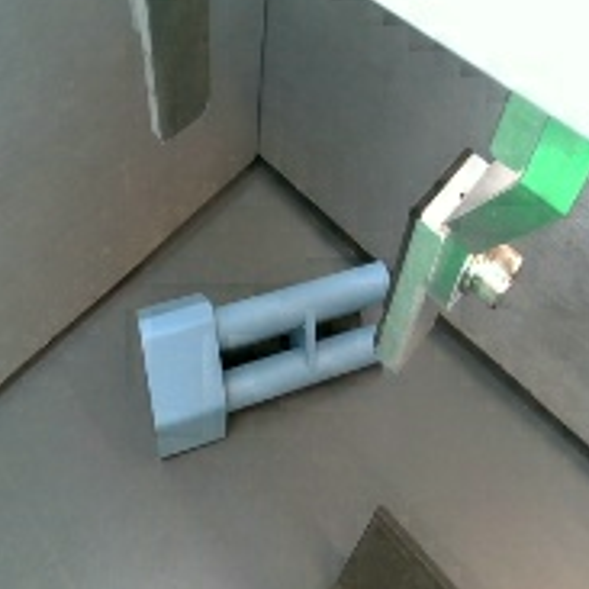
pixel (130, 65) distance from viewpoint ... 34.3cm
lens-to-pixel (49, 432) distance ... 29.5cm
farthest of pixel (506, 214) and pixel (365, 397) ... pixel (365, 397)
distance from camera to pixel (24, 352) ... 30.7cm
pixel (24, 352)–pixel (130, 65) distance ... 16.3cm
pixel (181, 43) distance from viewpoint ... 15.8cm
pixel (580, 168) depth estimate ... 9.5cm
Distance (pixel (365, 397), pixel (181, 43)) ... 21.5cm
